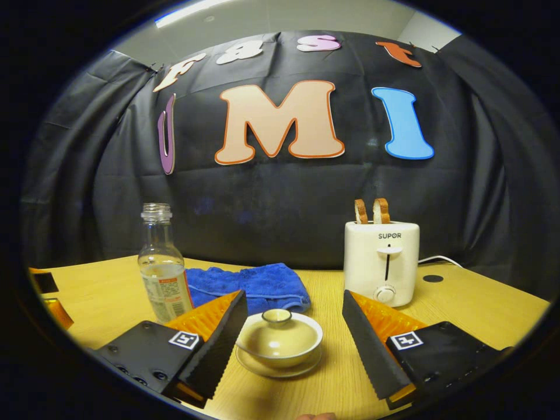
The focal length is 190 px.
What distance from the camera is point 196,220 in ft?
1.968

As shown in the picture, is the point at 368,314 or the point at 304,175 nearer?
the point at 368,314

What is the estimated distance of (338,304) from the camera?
0.305 m

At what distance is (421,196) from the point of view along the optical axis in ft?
1.363

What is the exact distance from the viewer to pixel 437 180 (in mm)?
394

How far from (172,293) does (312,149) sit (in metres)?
0.492

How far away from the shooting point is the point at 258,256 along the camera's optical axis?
576mm

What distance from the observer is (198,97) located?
570 mm

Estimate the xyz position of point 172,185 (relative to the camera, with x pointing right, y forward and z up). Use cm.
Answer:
(-40.0, 60.5, 10.3)

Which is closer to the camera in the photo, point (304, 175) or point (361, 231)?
point (361, 231)

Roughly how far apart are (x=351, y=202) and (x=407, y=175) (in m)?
0.193

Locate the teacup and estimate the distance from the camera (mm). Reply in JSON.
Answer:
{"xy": [279, 338], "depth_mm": 135}

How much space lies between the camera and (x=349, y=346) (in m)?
0.171

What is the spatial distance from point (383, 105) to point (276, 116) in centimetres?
34.9

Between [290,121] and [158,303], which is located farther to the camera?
[290,121]

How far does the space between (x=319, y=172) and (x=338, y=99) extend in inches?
11.51

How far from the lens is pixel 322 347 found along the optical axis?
0.178 meters

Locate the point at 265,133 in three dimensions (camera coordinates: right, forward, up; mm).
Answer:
(-47, 511, 257)
